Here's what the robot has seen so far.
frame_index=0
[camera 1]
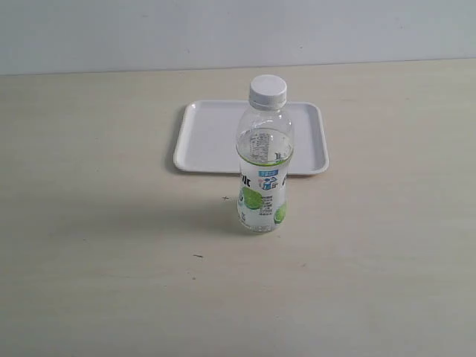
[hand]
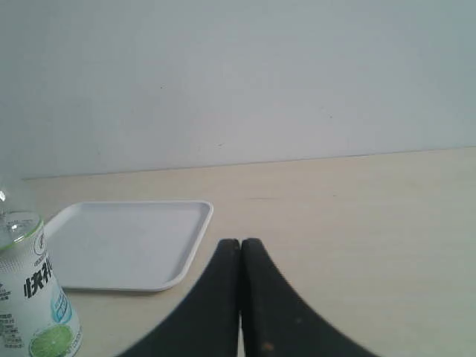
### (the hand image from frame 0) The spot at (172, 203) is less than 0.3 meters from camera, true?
no

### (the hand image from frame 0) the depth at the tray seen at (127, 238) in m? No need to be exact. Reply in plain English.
Close to 0.52 meters.

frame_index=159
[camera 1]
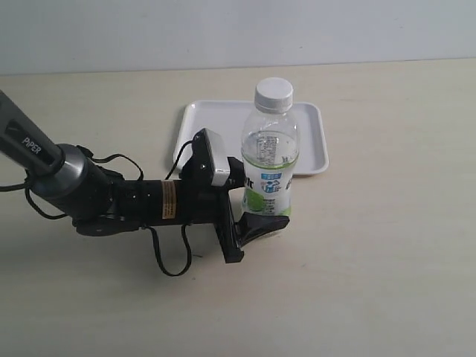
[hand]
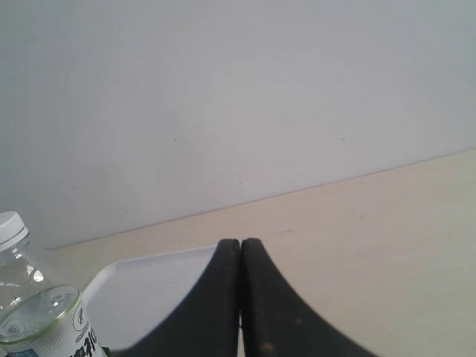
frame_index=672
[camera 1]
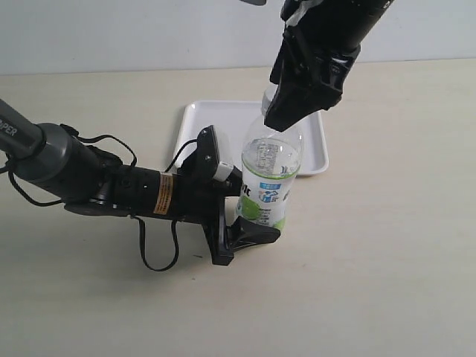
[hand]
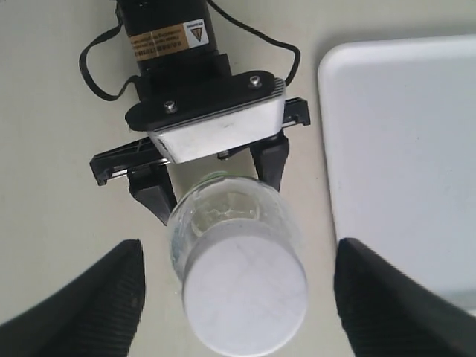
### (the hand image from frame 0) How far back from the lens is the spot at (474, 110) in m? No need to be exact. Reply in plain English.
Looks like 0.62 meters.

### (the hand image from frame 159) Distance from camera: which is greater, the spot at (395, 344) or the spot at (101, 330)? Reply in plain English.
The spot at (101, 330) is further.

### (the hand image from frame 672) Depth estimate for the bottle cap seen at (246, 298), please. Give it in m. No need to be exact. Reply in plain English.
It's 0.11 meters away.

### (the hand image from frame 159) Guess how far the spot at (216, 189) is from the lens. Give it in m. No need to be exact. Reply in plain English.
It's 0.70 meters away.

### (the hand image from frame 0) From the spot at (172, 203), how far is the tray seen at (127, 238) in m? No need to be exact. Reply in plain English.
It comes to 0.09 meters.

